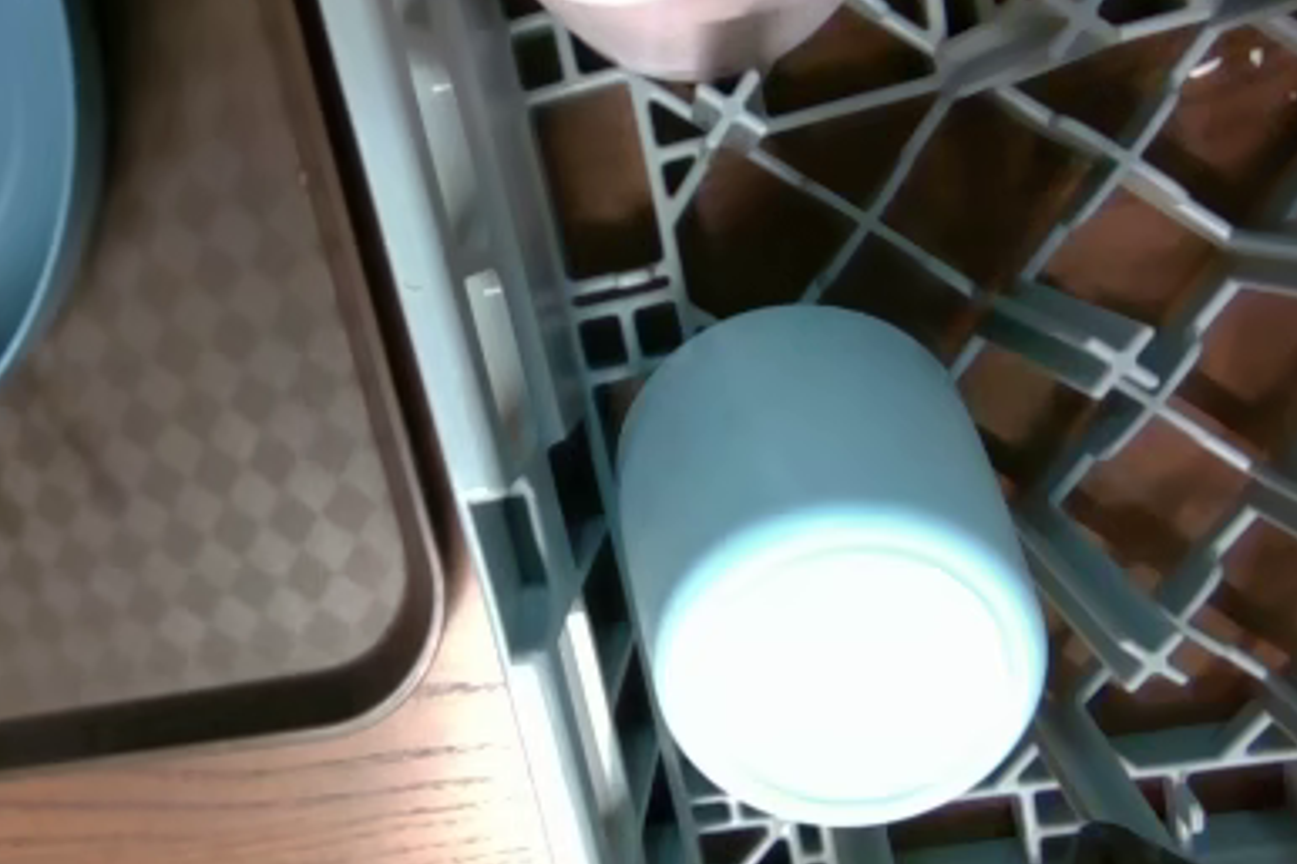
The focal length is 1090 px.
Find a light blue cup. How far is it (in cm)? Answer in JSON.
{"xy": [821, 542], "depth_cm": 17.5}
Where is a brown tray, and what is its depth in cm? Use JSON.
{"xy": [169, 542], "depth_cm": 31.6}
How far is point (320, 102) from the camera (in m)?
0.272
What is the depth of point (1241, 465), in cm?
24.6
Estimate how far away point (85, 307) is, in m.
0.299
